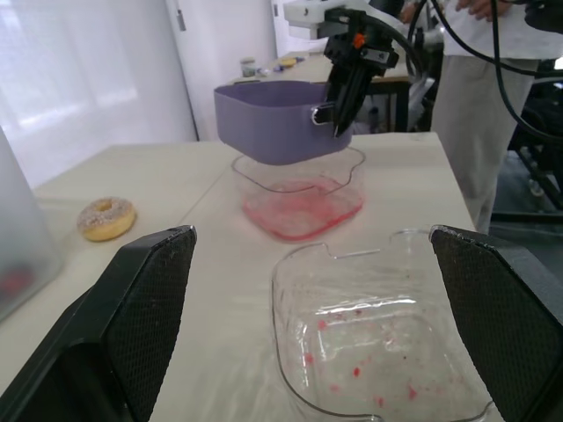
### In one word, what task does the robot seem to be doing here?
Pouring

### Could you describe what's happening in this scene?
A robotic gripper is holding a purple container above a pale table, over a clear container with something red in it. Another clear container with red specks sits nearer the camera, and a ring-shaped doughnut lies to the left. Someone in light-coloured clothing stands in the background on the right.

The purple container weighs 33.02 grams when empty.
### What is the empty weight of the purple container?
33.02 grams

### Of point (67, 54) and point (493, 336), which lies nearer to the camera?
point (493, 336)

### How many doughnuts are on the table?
Just one

